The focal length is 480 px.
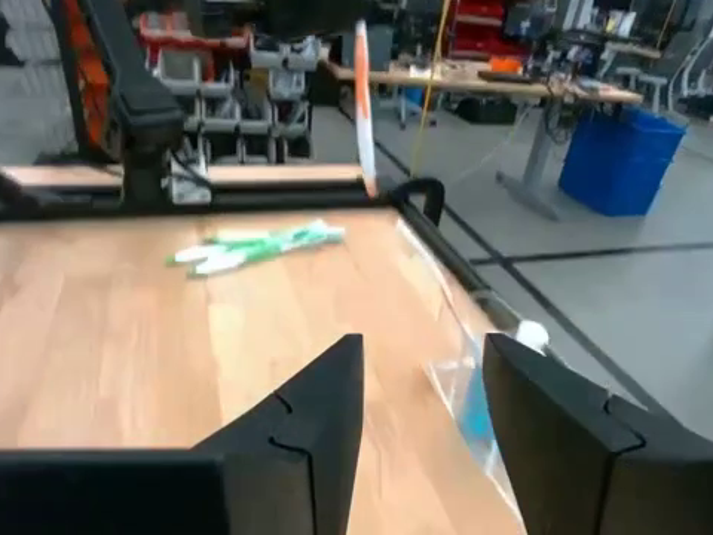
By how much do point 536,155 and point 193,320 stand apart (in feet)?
9.608

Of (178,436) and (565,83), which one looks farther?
(565,83)

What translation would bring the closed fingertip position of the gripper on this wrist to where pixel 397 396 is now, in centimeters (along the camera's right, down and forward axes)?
(2.2, 9.7, 32.0)

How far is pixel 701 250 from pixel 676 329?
1006 mm

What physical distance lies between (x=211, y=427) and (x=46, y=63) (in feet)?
8.499

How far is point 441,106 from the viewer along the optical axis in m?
4.552

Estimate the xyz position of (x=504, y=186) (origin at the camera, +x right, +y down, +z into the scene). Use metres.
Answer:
(1.019, -0.556, 3.228)

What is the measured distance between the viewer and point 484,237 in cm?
255.1

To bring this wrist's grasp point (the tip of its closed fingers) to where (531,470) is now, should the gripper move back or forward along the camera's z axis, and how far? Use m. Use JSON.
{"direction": "back", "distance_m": 0.030}

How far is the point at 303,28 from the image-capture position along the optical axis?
1.184 feet

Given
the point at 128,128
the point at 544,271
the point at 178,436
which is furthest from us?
the point at 544,271

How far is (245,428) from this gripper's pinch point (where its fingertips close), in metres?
0.055

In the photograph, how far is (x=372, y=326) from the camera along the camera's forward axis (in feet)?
1.677

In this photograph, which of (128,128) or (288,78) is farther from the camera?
(288,78)

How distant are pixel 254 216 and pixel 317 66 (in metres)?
1.688

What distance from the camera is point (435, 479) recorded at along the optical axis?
36.1 cm

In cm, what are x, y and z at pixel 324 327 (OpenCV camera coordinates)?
(-3.3, 6.3, 50.1)

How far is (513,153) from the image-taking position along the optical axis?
12.660 ft

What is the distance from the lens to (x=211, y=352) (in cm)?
45.3

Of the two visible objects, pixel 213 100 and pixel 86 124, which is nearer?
pixel 213 100

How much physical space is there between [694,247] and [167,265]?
309.0 centimetres

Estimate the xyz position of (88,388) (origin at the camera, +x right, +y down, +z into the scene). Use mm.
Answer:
(-223, 101, 402)

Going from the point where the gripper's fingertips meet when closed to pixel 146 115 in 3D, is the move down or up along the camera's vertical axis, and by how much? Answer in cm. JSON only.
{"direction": "up", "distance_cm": 20.2}

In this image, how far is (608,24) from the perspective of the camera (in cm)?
437.4

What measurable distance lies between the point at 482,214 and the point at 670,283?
1043 millimetres

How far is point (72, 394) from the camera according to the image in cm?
39.5

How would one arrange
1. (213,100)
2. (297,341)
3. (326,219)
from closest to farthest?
(297,341), (326,219), (213,100)
